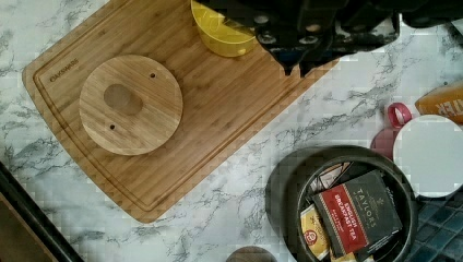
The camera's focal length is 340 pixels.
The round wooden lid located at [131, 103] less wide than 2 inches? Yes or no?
No.

